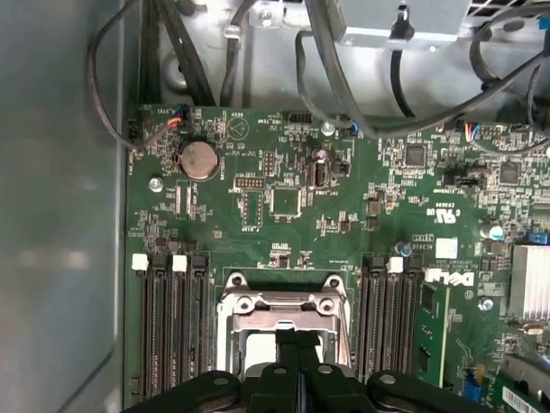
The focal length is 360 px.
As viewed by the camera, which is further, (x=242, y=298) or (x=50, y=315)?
(x=242, y=298)

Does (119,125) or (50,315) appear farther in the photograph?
(119,125)

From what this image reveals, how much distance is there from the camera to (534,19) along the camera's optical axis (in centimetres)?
21.2

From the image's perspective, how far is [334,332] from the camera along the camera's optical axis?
0.203 m

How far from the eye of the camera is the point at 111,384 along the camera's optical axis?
0.191 metres

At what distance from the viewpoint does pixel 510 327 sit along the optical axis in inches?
8.51

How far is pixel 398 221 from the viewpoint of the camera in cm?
20.9

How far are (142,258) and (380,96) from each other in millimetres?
167

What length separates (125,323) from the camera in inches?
7.96

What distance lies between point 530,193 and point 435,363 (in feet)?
0.388

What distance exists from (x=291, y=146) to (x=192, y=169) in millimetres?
57

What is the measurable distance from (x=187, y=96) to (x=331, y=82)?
0.103m

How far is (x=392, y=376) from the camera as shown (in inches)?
4.31

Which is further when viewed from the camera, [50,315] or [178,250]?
[178,250]

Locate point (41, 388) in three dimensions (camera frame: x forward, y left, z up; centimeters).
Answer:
(12.9, 8.5, -6.7)

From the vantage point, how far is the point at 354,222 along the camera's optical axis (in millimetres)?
208

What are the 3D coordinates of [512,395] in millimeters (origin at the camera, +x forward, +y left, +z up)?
(180, -122, -97)

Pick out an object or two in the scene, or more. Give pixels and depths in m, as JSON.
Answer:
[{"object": "finned heatsink", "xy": [538, 281], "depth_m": 0.203}]
